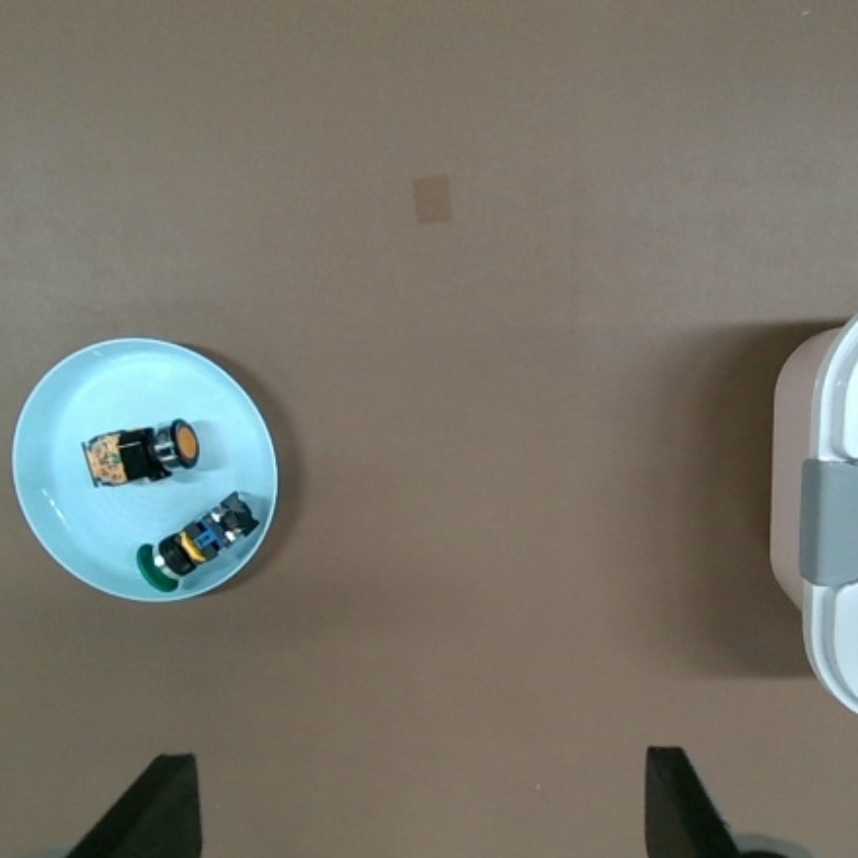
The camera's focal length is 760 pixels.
Query: Any idea how wide the blue plate is, in cm? Tell me briefly.
Result: Best guess: 18.6 centimeters.
Query: Depth to the blue plate, please. In cm, please. Tell me briefly.
Result: Roughly 52.4 centimeters.
